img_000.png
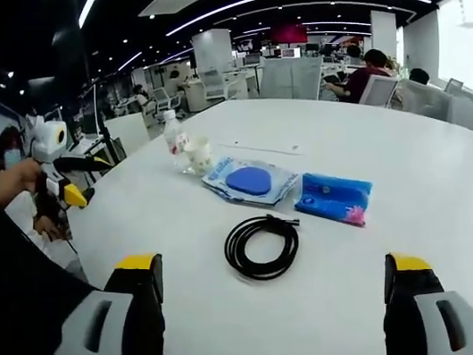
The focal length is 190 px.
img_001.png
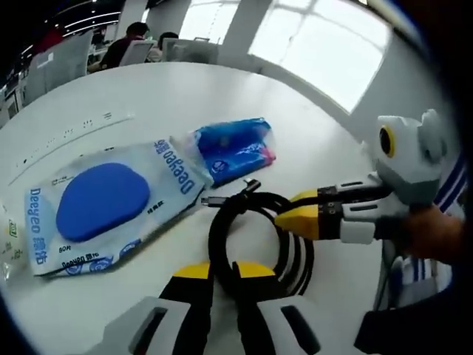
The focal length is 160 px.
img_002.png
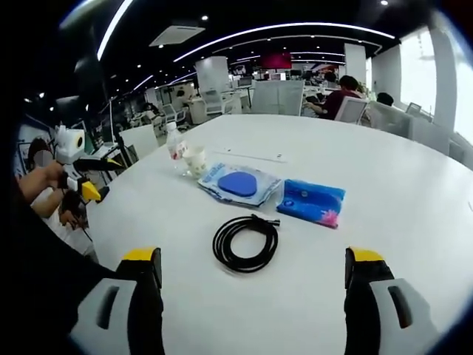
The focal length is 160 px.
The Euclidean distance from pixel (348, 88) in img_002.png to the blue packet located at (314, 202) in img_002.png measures 167.8 centimetres.
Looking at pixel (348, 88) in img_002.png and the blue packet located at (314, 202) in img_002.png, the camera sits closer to the blue packet located at (314, 202) in img_002.png.
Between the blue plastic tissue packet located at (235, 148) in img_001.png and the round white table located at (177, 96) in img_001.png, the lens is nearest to the blue plastic tissue packet.
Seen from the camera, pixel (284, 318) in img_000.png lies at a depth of 19.2 centimetres.
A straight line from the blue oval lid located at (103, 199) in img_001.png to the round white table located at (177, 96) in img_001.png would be 30.0 centimetres long.
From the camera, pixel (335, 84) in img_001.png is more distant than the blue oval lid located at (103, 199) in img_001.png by 127.9 centimetres.
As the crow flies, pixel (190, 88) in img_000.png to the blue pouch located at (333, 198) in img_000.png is 439.3 centimetres.
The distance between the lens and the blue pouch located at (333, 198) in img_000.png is 31.7 centimetres.
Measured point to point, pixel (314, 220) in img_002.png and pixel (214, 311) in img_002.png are 25.2 centimetres apart.
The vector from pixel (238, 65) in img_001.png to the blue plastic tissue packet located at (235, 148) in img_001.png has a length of 291.3 centimetres.
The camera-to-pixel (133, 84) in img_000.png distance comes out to 517.8 centimetres.
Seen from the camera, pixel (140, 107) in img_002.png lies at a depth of 467.3 centimetres.
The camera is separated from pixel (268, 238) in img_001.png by 16.6 centimetres.
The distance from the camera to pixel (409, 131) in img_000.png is 49.4 centimetres.
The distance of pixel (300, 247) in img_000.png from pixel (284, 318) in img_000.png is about 12.3 centimetres.
